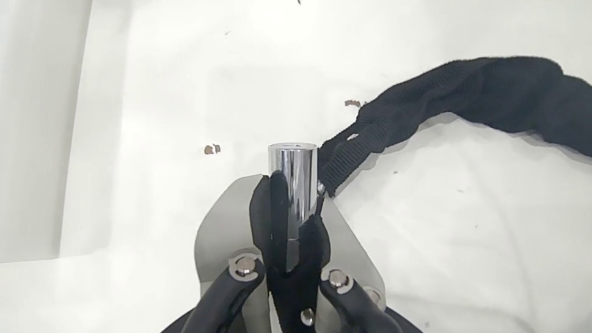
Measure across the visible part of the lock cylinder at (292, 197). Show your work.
True size ≈ 3.6 cm
Edge pixels: (291, 142), (294, 237)
Size in pixels = √((294 − 291)² + (237 − 142)²) = 95 px
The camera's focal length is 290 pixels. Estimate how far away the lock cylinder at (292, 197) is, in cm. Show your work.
Depth = focal length × true size / size in pixels = 290 × 3.6 / 95 = 11.0 cm
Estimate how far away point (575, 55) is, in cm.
14.5
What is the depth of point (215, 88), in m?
0.169
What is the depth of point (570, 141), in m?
0.125
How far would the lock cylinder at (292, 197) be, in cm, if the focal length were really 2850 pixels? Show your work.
Depth = focal length × true size / size in pixels = 2850 × 3.6 / 95 = 108.0 cm
